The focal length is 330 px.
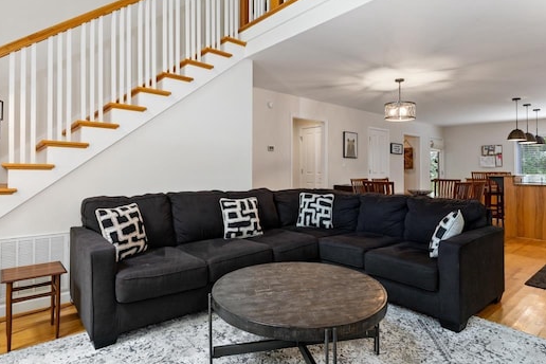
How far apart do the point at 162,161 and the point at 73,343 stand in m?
1.82

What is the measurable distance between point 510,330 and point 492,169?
7930 mm

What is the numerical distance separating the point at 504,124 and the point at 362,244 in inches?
313

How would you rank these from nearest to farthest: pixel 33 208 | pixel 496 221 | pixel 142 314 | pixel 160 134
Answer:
pixel 142 314, pixel 33 208, pixel 160 134, pixel 496 221

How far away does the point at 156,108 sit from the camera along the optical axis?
11.1 ft

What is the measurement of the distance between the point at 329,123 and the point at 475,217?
4030 mm

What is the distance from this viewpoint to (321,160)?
20.9 ft

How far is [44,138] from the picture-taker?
3301mm

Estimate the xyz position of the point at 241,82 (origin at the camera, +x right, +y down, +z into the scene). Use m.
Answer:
(-0.38, -1.23, 4.12)

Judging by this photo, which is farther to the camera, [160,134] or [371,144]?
[371,144]

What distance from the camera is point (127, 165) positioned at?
325 cm

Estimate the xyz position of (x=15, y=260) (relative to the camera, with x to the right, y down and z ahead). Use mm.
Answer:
(-2003, 614, 2638)

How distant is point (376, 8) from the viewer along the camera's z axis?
276cm

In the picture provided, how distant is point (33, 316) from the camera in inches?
103

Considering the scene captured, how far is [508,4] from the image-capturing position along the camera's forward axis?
102 inches

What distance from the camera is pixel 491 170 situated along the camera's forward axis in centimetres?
881

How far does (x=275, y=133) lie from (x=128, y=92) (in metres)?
2.67

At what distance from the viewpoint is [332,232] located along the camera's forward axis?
348cm

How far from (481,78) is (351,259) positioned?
3.58m

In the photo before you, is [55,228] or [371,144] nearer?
[55,228]

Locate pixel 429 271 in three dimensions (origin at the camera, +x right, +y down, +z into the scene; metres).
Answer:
(1.11, 0.64, 2.34)

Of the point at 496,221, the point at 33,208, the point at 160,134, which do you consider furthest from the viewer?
the point at 496,221
